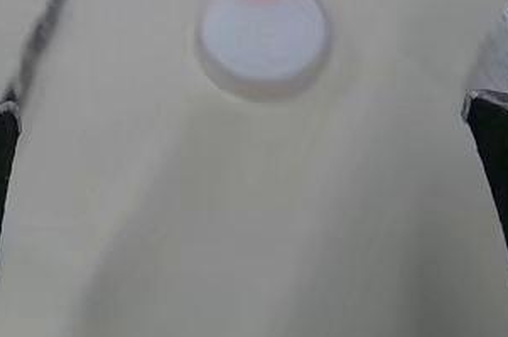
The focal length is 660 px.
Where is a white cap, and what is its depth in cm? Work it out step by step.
Position in the image: (265, 26)
Endpoints: (198, 33), (329, 33)
Size in pixels = 329 - 198 = 131 px
True size ~ 4.0 cm
Distance from the camera = focal length * true size / size in pixels = 660 * 4.0 / 131 = 20.2 cm
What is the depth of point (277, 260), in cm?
16.8
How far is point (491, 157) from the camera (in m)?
0.096
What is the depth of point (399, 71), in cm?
19.4
